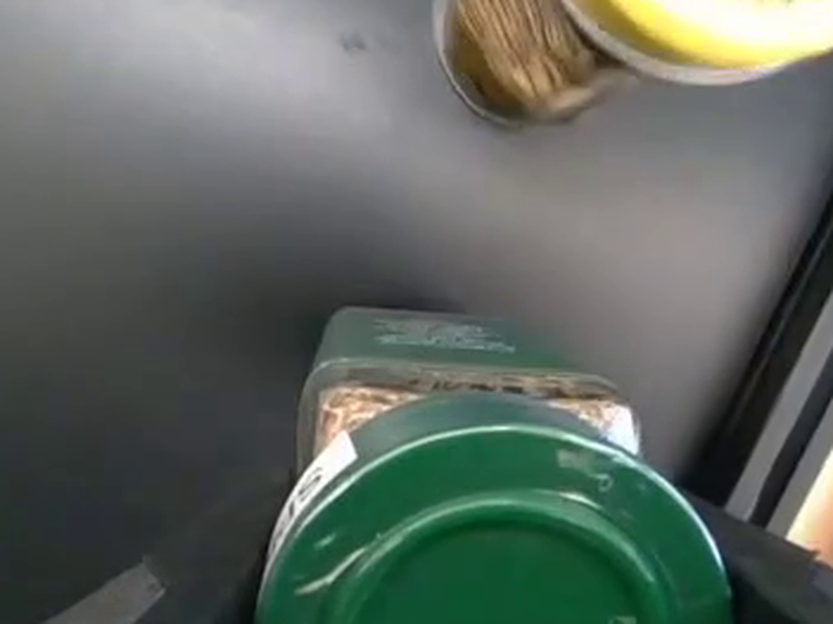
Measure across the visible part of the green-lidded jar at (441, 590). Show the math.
True size ≈ 4.4 cm
Edge pixels: (262, 590), (727, 590)
Apparent size = 727 − 262 = 465 px
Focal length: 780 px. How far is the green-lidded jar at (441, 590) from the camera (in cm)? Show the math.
Distance = focal length × true size / apparent size = 780 × 4.4 / 465 = 7.4 cm
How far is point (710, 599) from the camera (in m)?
0.07
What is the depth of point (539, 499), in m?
0.07
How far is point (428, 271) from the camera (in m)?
0.20
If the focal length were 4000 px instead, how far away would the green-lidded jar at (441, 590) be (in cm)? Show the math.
Distance = focal length × true size / apparent size = 4000 × 4.4 / 465 = 37.8 cm
